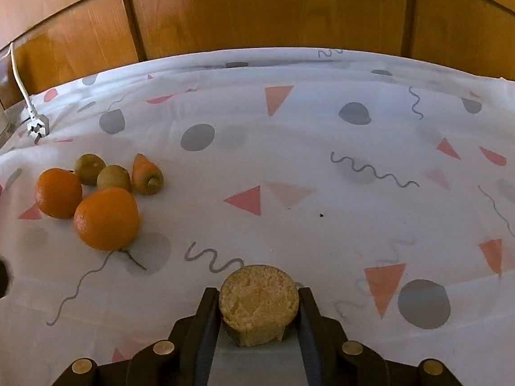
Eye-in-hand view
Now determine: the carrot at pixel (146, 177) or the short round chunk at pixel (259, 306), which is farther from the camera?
The carrot, by depth.
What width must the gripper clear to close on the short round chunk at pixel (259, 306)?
Somewhere near 3.1 centimeters.
